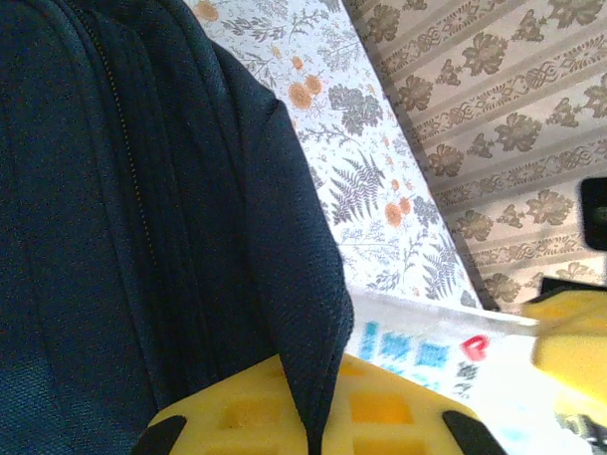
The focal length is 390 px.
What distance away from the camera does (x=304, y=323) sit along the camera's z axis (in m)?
0.068

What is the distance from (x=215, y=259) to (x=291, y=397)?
0.128 feet

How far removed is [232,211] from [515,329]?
0.129 metres

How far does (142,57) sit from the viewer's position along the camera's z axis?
0.335 feet

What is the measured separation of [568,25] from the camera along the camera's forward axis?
1.788ft

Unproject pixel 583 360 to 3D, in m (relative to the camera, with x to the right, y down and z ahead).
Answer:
(0.106, 0.050, 0.144)

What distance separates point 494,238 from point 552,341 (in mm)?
653

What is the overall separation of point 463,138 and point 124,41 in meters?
0.701

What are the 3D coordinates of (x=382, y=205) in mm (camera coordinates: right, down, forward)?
(127, -35, 622)

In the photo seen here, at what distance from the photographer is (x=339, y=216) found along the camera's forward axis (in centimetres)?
55.4

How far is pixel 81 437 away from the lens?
8.4 centimetres

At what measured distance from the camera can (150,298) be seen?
0.091 metres

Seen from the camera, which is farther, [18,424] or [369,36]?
[369,36]

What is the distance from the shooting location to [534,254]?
705 mm

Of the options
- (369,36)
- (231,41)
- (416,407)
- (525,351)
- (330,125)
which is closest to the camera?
(416,407)

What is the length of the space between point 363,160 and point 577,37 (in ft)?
1.135

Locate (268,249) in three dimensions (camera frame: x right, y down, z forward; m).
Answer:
(-0.007, 0.004, 0.078)

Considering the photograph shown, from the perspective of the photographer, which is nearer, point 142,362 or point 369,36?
point 142,362

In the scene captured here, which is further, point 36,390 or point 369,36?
point 369,36

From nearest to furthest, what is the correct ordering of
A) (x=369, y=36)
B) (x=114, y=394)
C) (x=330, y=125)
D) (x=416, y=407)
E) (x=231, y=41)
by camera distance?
(x=416, y=407) < (x=114, y=394) < (x=231, y=41) < (x=330, y=125) < (x=369, y=36)

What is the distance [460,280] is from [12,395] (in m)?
0.733

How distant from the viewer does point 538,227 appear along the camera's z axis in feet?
2.232

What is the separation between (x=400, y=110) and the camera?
0.762 metres
